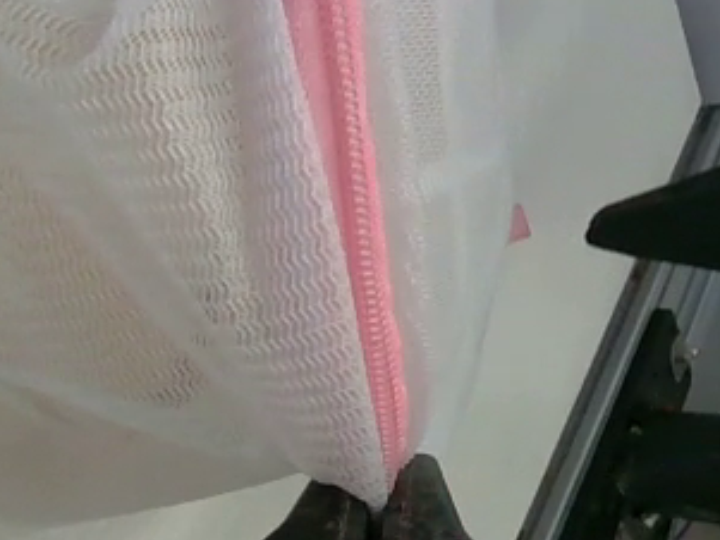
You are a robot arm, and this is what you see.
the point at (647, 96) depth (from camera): 57cm
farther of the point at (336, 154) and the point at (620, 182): the point at (620, 182)
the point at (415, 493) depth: 12cm
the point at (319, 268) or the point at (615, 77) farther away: the point at (615, 77)
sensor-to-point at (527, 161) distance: 45cm
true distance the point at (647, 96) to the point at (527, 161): 16cm
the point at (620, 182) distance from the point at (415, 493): 46cm
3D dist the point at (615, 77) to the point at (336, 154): 46cm
